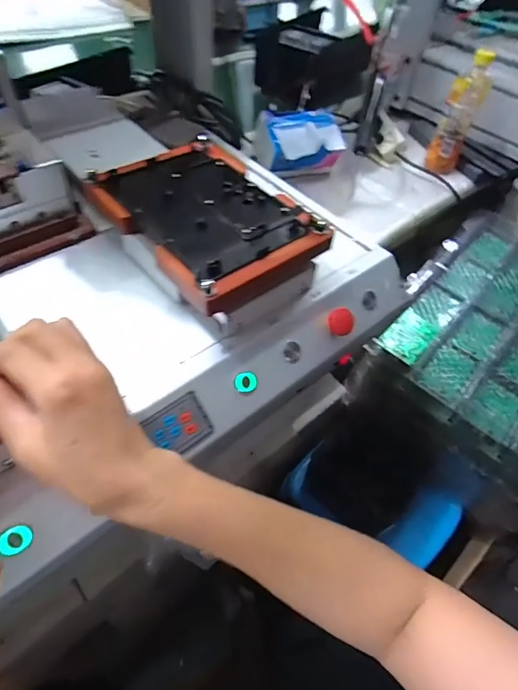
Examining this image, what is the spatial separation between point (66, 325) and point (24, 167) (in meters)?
0.231

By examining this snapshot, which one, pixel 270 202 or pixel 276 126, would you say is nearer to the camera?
pixel 270 202

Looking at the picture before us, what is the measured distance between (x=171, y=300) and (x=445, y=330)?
1.591ft

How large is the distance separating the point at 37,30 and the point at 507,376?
1.535 metres

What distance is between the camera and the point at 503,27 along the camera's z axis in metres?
0.907

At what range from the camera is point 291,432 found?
2.420ft

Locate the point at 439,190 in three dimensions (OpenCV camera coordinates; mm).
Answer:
(355, -304, 824)

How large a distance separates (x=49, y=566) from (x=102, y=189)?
0.347 meters

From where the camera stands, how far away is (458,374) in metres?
0.657

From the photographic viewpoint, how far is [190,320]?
1.338 ft

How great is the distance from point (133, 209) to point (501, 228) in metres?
0.804

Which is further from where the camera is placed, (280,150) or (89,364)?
(280,150)

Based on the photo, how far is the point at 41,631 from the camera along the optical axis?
52.4cm

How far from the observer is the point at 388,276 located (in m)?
0.486

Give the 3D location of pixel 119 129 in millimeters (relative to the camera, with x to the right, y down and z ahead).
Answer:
(-185, -285, 554)

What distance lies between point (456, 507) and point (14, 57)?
1656 mm

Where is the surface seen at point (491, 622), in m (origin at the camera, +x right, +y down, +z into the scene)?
(0.155, 0.185, 0.280)

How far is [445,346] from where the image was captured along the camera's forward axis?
0.689m

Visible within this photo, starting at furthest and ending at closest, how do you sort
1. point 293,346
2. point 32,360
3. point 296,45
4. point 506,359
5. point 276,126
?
point 296,45 → point 276,126 → point 506,359 → point 293,346 → point 32,360

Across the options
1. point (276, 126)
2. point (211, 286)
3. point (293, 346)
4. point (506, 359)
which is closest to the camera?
point (211, 286)

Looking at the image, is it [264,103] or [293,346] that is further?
[264,103]

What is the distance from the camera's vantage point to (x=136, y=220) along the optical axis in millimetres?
404

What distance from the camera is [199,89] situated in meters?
0.602
